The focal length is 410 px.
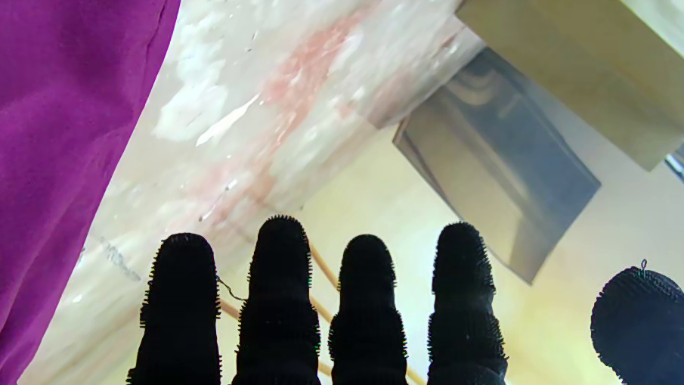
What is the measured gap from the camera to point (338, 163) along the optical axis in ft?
1.939

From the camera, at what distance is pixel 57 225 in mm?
178

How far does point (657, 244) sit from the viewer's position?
0.894 m

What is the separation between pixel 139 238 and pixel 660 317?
0.267 meters

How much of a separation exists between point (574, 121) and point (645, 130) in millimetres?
572

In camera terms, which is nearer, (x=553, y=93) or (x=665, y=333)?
(x=665, y=333)

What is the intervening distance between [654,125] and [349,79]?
324 mm

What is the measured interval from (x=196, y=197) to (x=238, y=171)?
0.120 feet

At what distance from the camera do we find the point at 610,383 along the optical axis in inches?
27.73

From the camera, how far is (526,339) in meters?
0.695

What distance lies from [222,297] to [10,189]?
453 millimetres

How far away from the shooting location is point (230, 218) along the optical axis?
0.379 metres

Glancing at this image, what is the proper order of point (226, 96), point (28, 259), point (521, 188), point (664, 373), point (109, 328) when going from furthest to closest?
point (521, 188) > point (109, 328) > point (226, 96) > point (28, 259) > point (664, 373)

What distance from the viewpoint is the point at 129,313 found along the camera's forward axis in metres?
0.363

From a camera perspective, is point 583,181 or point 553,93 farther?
point 583,181

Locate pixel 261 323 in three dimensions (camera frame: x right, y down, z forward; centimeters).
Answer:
(-1.9, 3.1, 9.7)

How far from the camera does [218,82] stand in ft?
0.661

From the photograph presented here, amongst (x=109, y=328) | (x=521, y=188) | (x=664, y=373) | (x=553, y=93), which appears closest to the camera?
(x=664, y=373)

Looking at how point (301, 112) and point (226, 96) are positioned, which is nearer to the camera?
point (226, 96)

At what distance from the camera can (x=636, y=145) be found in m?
0.425

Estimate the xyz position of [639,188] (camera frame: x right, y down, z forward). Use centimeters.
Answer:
(70.9, -1.0, 93.4)

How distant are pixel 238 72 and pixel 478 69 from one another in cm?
76.5

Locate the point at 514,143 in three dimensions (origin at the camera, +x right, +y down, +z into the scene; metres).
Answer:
(0.361, -0.102, 0.849)
